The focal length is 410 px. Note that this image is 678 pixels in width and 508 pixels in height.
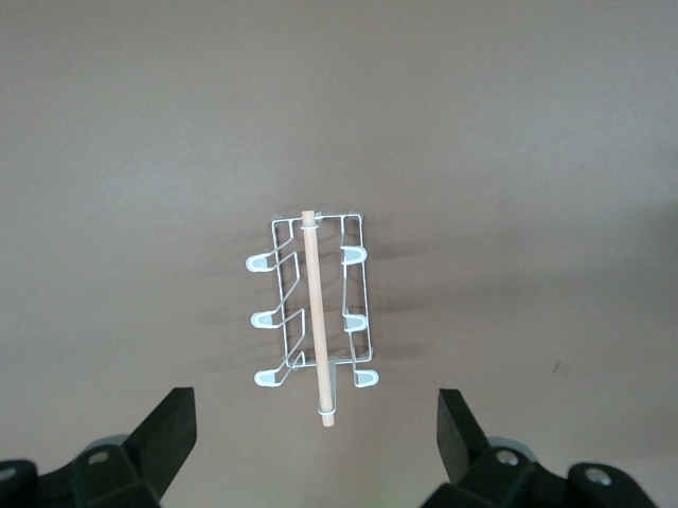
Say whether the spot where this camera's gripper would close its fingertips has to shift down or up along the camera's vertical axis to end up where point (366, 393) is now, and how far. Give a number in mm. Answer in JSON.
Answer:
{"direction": "down", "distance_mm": 153}

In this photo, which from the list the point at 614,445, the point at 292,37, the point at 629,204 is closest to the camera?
the point at 292,37

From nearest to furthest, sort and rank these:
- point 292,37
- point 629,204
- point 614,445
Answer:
point 292,37 → point 629,204 → point 614,445

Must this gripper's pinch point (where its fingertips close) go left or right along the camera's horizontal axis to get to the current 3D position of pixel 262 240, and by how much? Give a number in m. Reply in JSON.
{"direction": "left", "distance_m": 0.110}

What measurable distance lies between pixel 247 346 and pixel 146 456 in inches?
21.30

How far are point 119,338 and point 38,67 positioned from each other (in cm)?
41.0

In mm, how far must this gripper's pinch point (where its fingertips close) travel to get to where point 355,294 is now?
468

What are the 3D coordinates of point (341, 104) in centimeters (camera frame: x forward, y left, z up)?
(59.2, 0.1, 22.3)

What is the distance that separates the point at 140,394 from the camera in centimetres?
65.0

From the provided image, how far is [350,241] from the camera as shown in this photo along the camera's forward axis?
620mm

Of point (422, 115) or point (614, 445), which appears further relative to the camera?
point (614, 445)

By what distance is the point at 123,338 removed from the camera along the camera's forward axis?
2.091ft

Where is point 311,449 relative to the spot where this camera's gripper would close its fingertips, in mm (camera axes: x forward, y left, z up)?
(502, 39, -249)

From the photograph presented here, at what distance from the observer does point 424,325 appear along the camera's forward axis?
64.0cm

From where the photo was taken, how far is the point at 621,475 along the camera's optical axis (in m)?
0.096

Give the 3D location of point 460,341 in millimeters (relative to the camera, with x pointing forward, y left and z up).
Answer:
(644, -185, -130)

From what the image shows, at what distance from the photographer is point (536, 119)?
59.8 cm

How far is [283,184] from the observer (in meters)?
0.607

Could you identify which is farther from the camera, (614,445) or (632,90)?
(614,445)

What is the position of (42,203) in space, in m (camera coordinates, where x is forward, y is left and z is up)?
(0.606, 0.446, 0.082)

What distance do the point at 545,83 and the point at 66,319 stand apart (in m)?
0.804

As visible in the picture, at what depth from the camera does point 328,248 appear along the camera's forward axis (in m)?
0.620

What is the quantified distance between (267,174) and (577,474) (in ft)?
1.844

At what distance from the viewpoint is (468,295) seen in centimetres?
63.4

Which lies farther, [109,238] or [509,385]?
[509,385]

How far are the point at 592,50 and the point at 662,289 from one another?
380mm

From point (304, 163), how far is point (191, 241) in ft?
0.680
